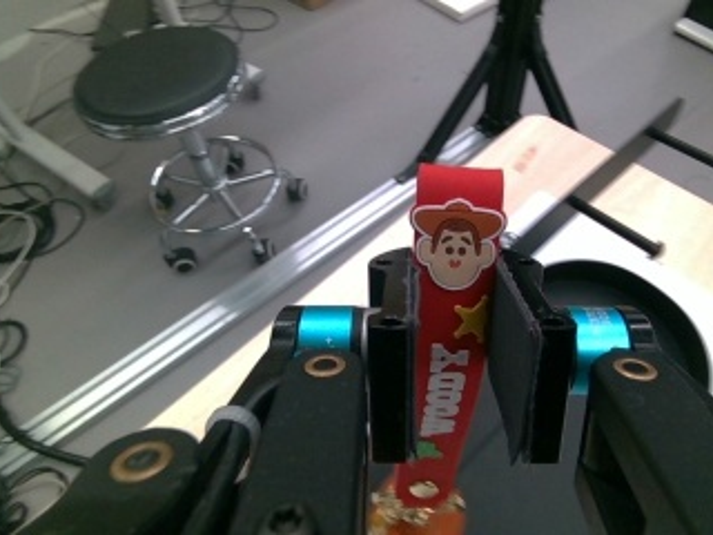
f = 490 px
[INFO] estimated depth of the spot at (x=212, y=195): 46.8in
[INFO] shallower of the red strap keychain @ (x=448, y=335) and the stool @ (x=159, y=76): the red strap keychain
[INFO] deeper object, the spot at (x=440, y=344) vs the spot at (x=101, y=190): the spot at (x=101, y=190)
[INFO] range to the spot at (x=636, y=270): 15.7in
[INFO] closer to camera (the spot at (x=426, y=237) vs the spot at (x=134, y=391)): the spot at (x=426, y=237)
